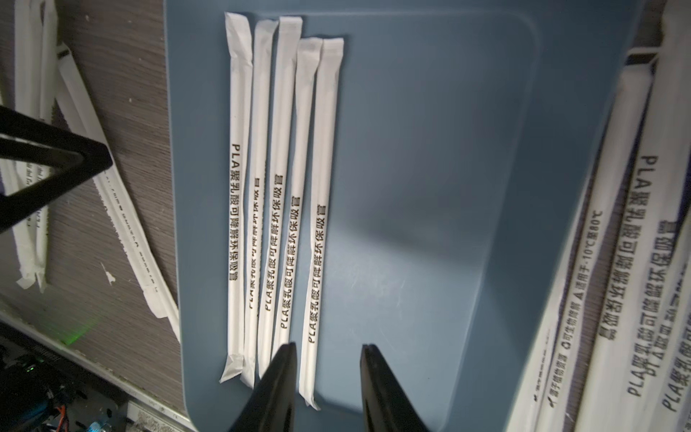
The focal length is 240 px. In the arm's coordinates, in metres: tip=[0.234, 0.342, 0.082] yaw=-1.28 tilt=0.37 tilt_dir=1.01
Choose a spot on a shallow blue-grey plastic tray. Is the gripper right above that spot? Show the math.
Shallow blue-grey plastic tray: at (476, 90)
Spot straight below the gripper: (362, 283)
Error right in the picture ≈ 0.056 m
Error up in the picture ≈ 0.102 m
Picture right, in the arm's axes = (cos(yaw), sin(yaw)) = (cos(-1.28), sin(-1.28)) = (0.287, -0.958)
Picture up, in the arm's axes = (-sin(yaw), cos(yaw)) = (0.958, 0.287)
Move = error right × picture right + error up × picture up = 0.056 × (0.287, -0.958) + 0.102 × (0.958, 0.287) = (0.114, -0.024) m
Target = tip + move = (0.234, 0.342) + (0.114, -0.024) = (0.348, 0.318) m
Length of the move = √(0.114² + (-0.024)²) = 0.116 m
Lined up (within 0.02 m)? 0.116 ≥ 0.02, so no
